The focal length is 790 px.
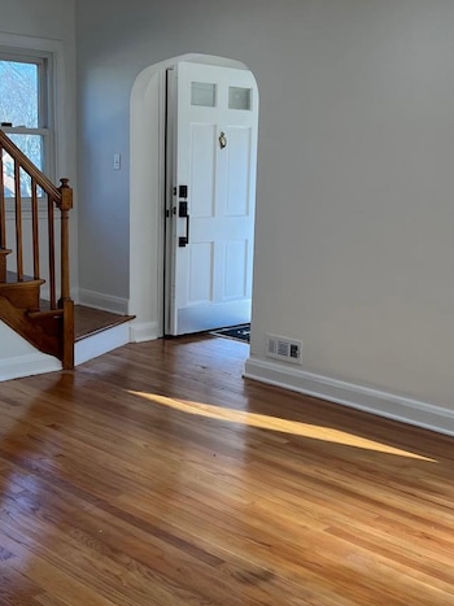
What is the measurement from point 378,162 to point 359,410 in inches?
55.8

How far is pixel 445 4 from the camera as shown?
405 centimetres

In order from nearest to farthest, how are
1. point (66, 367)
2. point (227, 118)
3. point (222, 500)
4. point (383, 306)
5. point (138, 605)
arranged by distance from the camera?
point (138, 605)
point (222, 500)
point (383, 306)
point (66, 367)
point (227, 118)

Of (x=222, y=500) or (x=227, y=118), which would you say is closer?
(x=222, y=500)

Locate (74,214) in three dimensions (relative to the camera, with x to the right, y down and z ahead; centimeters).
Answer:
(-125, -72, 662)

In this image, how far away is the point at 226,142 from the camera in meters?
6.30

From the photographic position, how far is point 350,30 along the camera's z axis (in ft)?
14.6

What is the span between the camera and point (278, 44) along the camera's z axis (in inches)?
190

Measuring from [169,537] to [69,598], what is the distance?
520mm

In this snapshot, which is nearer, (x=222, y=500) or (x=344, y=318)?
(x=222, y=500)

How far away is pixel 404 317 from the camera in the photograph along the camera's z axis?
438 centimetres

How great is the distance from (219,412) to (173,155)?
2.36 m

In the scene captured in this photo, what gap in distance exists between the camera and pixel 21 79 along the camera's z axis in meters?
6.33

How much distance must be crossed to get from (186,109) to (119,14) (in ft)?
2.71

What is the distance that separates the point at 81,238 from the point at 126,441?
3.02 meters

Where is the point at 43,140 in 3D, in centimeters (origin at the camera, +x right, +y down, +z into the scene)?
(-147, -130, 647)

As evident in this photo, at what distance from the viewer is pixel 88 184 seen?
255 inches

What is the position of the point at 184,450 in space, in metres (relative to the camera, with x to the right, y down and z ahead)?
(-0.21, 0.73, 3.89)

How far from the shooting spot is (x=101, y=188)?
20.8ft

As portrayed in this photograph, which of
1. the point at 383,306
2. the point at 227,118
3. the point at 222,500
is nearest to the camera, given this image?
the point at 222,500

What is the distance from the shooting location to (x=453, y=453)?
397 cm

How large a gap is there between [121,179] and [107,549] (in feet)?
12.3

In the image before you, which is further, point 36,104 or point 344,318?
point 36,104
